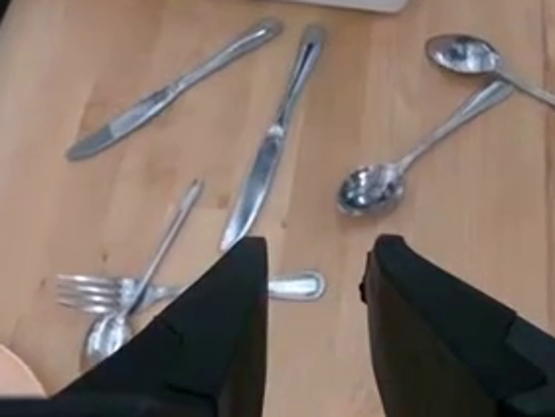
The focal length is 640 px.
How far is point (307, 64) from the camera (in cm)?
53.7
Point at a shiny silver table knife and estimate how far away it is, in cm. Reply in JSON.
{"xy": [267, 26], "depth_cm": 55.7}
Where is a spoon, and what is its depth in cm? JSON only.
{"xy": [465, 54], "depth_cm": 51.8}
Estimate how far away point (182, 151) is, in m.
0.518
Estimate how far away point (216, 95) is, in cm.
53.8
